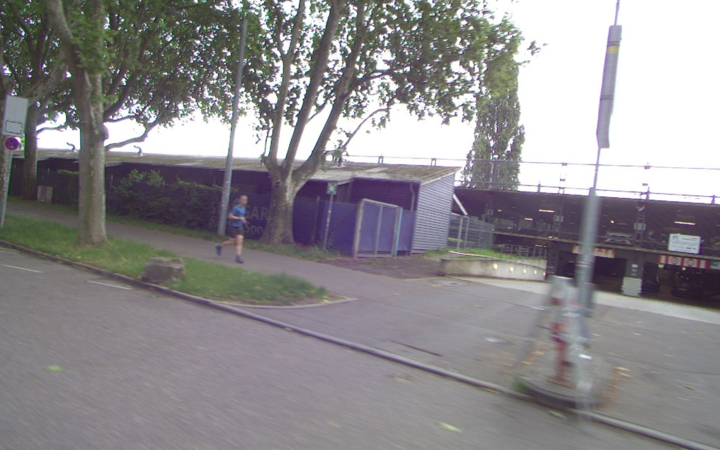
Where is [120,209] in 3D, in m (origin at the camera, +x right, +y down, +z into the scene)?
(-13.14, -0.84, 25.51)

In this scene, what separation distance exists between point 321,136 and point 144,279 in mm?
12132

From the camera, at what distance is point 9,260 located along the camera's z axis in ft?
32.2

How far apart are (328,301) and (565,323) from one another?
4835 millimetres

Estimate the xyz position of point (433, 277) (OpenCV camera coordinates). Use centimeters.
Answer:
(248, 171, 1541)

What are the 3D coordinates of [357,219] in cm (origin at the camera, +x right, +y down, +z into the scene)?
(-9, -18, 1769)

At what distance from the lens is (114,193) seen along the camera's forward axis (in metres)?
26.9

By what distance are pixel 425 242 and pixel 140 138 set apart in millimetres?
18258

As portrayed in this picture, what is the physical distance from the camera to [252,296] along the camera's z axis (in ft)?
28.6

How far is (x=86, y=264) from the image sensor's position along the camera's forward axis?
1019 centimetres

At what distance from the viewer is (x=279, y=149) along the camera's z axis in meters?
19.0

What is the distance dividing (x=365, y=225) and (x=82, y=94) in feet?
33.6

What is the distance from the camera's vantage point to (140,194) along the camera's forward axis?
2529 cm

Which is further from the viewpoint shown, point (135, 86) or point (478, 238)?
point (478, 238)

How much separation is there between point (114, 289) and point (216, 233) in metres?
13.5

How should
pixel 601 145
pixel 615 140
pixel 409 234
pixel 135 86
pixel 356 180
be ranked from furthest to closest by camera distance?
pixel 135 86 → pixel 356 180 → pixel 409 234 → pixel 615 140 → pixel 601 145

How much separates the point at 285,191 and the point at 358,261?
163 inches

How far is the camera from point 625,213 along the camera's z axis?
1412 inches

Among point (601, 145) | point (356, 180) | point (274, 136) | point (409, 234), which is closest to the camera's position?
point (601, 145)

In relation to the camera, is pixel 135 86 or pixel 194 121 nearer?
pixel 135 86

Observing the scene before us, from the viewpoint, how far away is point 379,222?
1898cm

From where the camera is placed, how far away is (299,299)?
359 inches

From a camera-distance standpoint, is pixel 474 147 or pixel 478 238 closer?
pixel 478 238
